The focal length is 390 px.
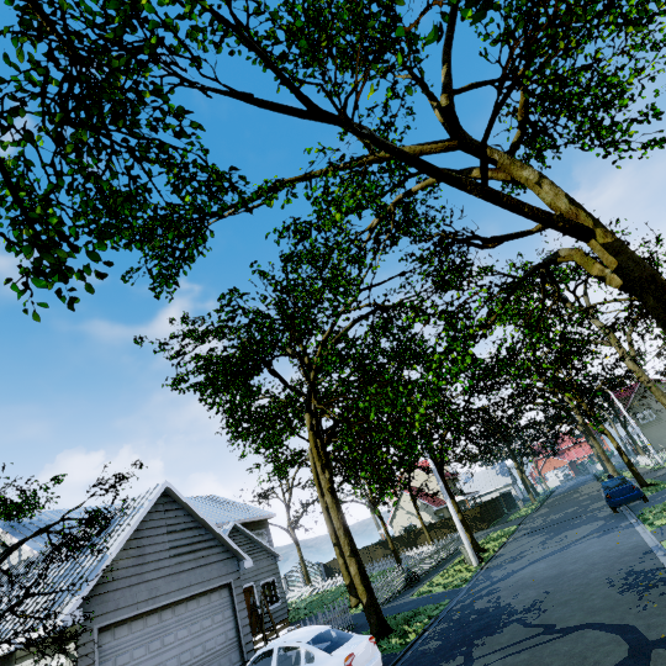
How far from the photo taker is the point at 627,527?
16438 mm

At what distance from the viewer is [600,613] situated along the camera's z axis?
863 centimetres

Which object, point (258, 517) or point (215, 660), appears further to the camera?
point (258, 517)

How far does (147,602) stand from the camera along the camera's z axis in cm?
1185

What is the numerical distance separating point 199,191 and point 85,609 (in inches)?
457

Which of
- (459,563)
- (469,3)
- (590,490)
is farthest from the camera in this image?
(590,490)

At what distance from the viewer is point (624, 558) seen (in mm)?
12109

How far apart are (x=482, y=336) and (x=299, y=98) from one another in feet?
21.2

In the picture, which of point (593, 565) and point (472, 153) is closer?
point (472, 153)

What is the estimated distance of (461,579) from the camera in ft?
60.0

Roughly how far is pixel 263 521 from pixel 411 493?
563 inches

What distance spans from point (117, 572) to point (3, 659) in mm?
4065

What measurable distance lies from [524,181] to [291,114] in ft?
17.0

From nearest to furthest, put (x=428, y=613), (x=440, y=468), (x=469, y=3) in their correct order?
(x=469, y=3), (x=428, y=613), (x=440, y=468)

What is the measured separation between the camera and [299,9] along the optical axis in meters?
4.73

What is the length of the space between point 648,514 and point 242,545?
63.8 ft

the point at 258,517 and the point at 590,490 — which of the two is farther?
the point at 590,490

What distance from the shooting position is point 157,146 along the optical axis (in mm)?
5202

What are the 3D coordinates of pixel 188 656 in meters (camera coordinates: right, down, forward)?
(-4.49, 9.97, 12.16)

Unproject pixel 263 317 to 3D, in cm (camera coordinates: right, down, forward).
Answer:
(-176, -39, 981)

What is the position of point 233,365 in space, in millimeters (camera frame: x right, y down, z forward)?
(-3846, 1252, 15117)

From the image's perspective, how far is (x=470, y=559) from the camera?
2072 cm

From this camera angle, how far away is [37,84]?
469 cm
